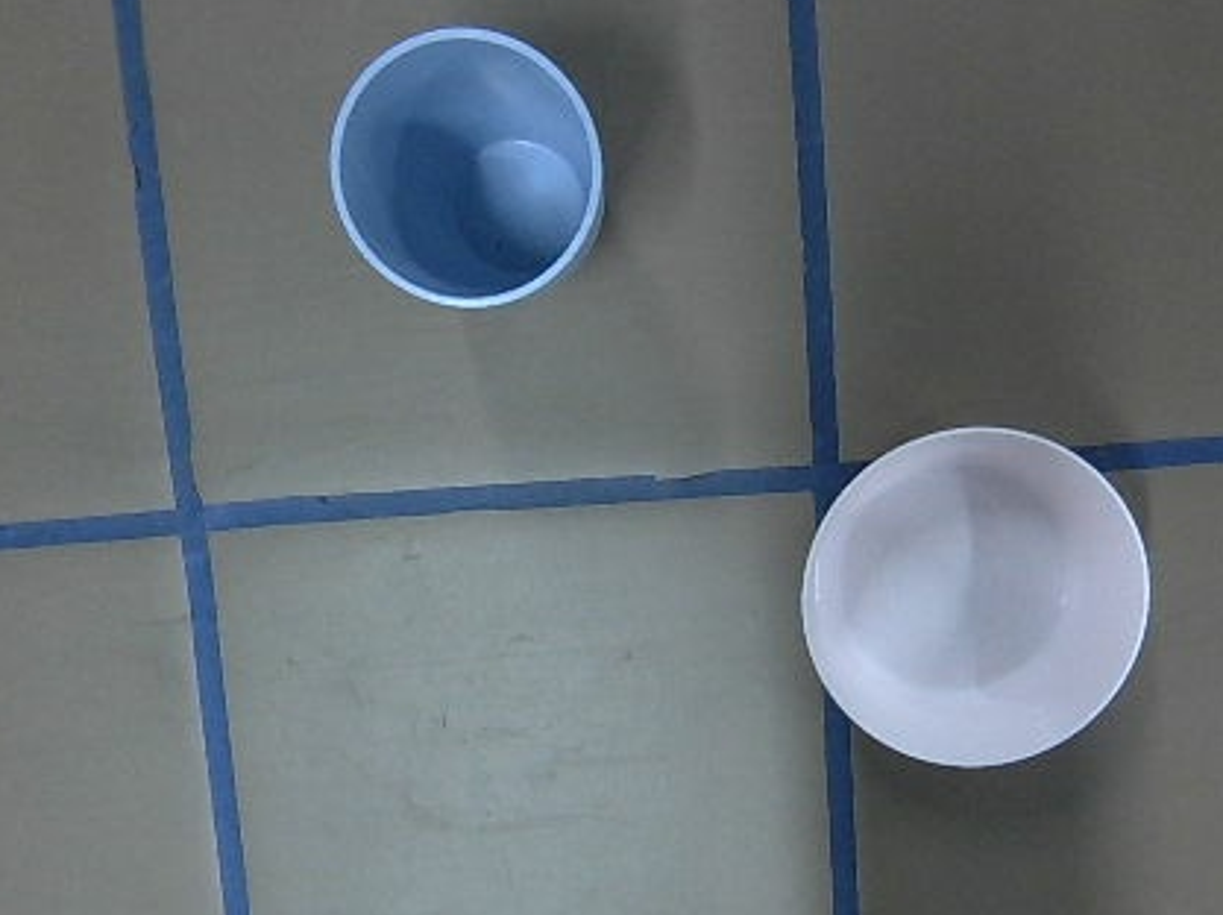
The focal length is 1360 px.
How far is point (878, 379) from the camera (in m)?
0.487
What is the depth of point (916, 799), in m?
0.501
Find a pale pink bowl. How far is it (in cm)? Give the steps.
Pixel: (975, 593)
Opposite edges: (802, 596), (1151, 596)
Size in the image = 1151 - 802 = 349 px
Physical size: about 11.8 cm
Distance from the camera = focal length * physical size / size in the image = 1360 * 11.8 / 349 = 46.0 cm
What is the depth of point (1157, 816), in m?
0.501
